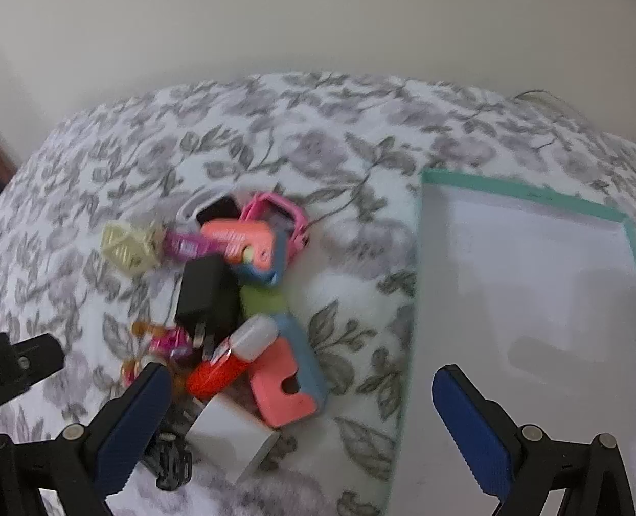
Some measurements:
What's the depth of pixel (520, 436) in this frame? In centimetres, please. about 6.2 centimetres
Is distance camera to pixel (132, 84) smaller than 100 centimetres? yes
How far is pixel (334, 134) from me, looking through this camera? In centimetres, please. about 31.8 centimetres
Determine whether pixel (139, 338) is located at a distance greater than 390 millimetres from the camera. no
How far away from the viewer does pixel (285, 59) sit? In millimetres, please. about 430 millimetres
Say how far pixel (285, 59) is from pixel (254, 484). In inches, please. about 21.1 inches
